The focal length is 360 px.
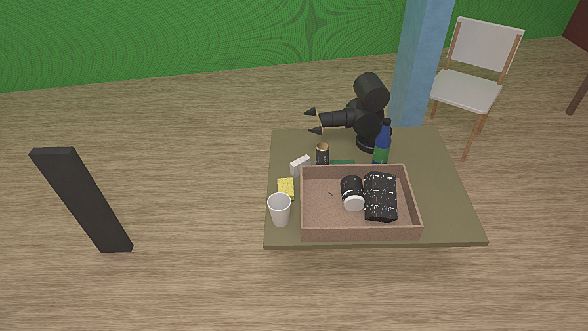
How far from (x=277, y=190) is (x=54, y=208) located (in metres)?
1.936

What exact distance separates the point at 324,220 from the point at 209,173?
1558 millimetres

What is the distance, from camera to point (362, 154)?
153.0 cm

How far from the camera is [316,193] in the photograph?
4.506 feet

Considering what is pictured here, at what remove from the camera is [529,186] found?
2.448 m

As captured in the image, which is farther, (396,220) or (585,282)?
(585,282)

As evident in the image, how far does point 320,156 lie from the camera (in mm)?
1378

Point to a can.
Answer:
(322, 154)

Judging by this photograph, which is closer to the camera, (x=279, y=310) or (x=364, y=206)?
(x=364, y=206)

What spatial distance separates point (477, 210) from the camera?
231.7cm

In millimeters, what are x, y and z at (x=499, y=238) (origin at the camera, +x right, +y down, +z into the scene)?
(1240, 438, 2163)

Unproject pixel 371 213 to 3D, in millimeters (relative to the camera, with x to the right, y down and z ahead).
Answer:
(260, 161, 1195)

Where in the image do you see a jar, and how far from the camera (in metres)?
[352,193], 1.259 metres

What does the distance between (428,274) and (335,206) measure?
1.022m

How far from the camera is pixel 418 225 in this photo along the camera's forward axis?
1.164m

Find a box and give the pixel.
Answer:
(297, 164)

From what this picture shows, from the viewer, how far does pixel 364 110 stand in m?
1.382

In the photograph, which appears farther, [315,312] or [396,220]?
[315,312]

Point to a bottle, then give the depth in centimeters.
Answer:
[382,143], 135.9 centimeters

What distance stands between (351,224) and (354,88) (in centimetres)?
52.9

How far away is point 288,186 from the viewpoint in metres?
1.363
